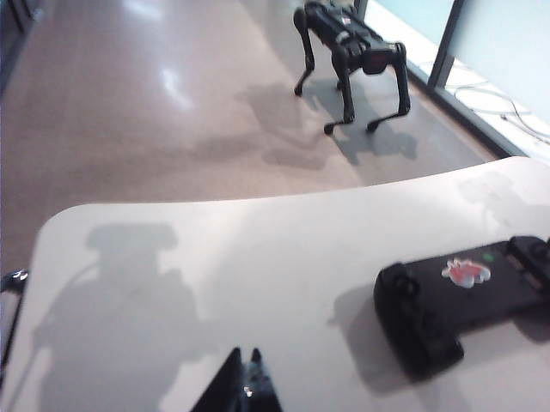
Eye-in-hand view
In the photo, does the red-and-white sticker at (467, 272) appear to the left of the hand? no
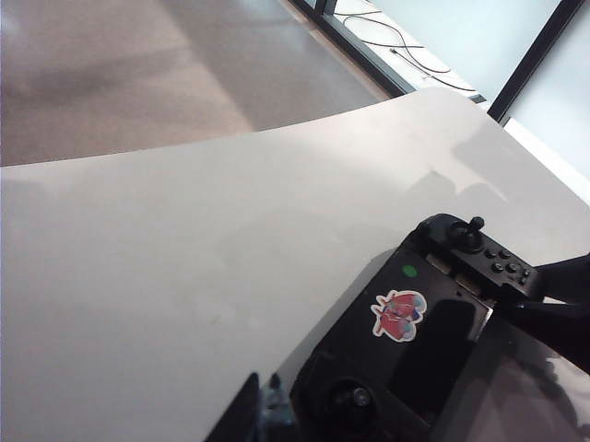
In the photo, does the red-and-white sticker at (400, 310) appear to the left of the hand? no
